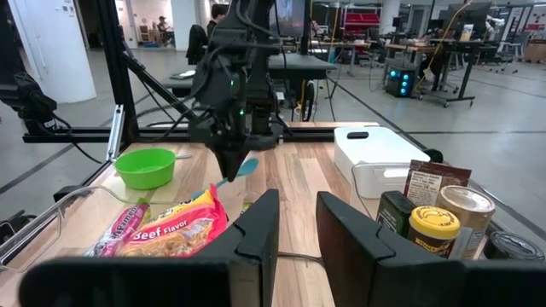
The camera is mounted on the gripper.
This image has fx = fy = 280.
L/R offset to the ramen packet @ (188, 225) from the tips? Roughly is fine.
The lateral shift required before the jaws line up with the ramen packet @ (188, 225) is 96 millimeters to the left.
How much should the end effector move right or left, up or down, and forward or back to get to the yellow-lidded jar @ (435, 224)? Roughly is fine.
Your fingertips get to the yellow-lidded jar @ (435, 224) if you move the hand 165 millimeters to the right, 120 millimeters down and 158 millimeters forward.
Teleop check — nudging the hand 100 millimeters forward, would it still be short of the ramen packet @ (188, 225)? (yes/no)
Yes
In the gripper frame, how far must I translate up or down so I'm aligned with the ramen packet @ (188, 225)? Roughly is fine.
Aligning the fingers with the ramen packet @ (188, 225), as seen in the wrist camera, takes a vertical move of 109 millimeters down.
